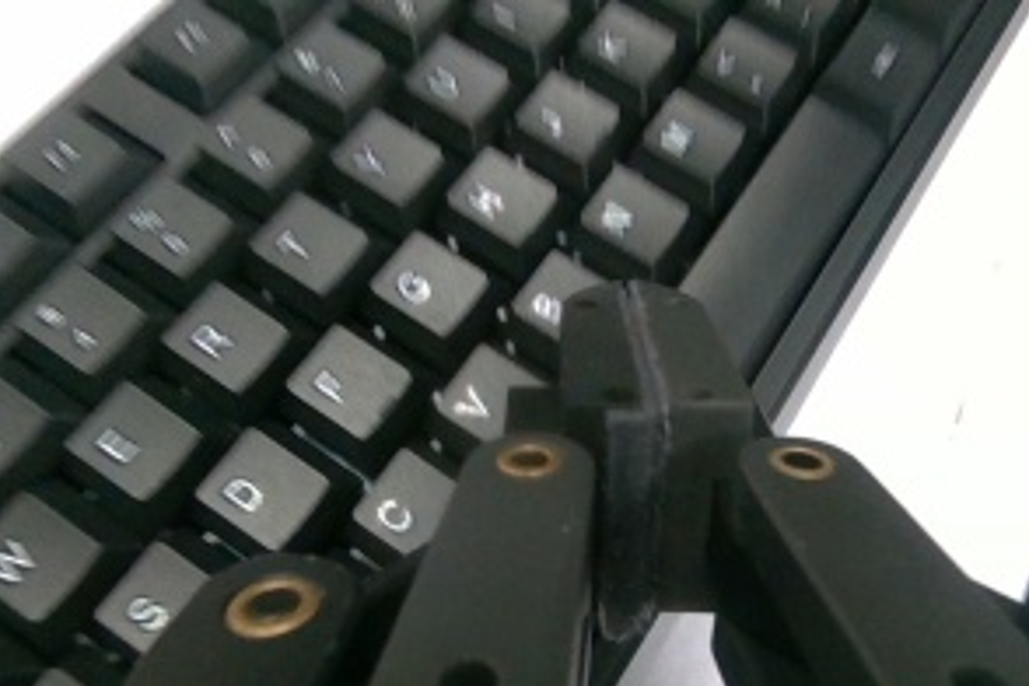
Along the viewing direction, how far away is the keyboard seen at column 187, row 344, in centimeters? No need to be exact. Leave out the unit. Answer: 11
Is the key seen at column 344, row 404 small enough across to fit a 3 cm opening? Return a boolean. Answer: true
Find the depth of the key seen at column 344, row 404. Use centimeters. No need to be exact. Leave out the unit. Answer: 11
